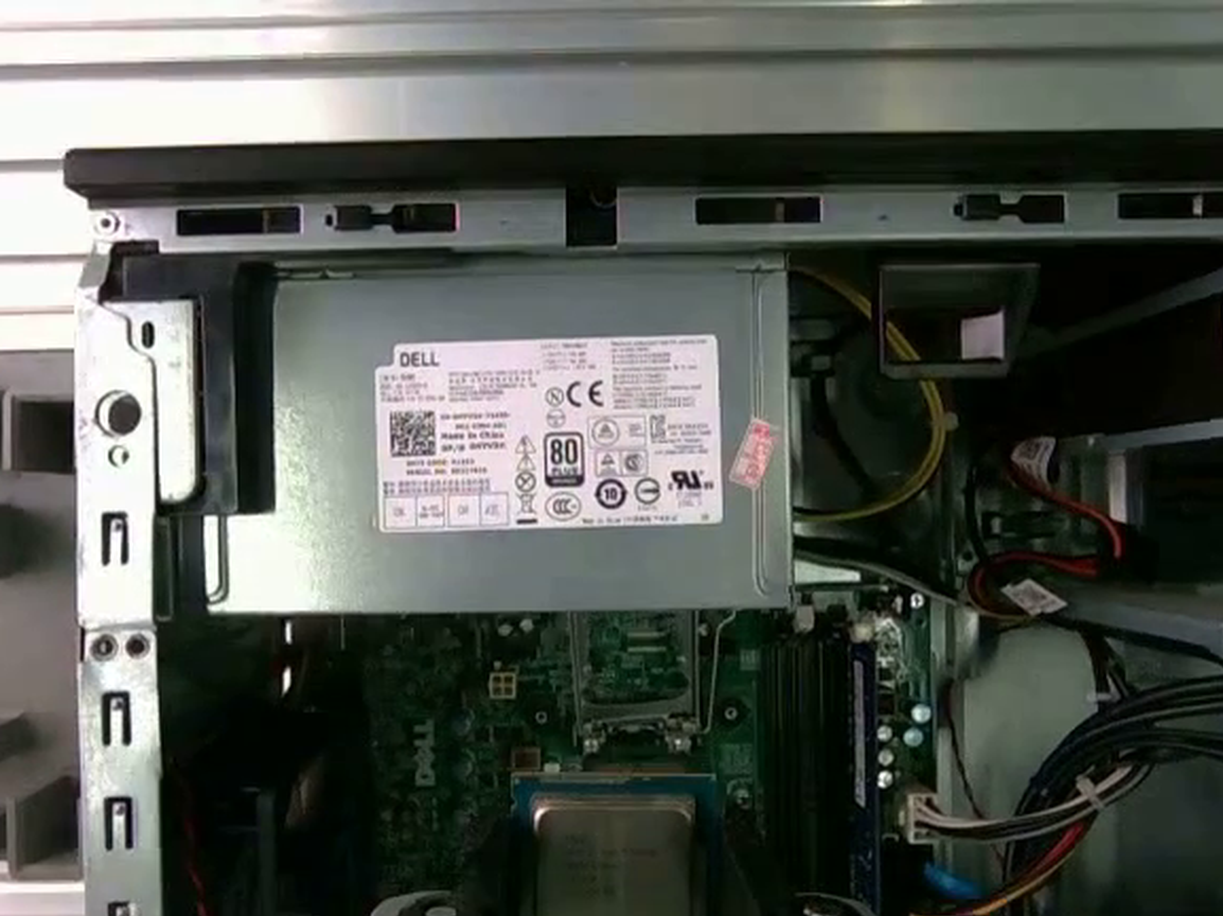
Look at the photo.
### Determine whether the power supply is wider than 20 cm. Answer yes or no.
No

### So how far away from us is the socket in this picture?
33.2 cm

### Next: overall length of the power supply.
11.5 cm

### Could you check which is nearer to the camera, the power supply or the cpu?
The cpu

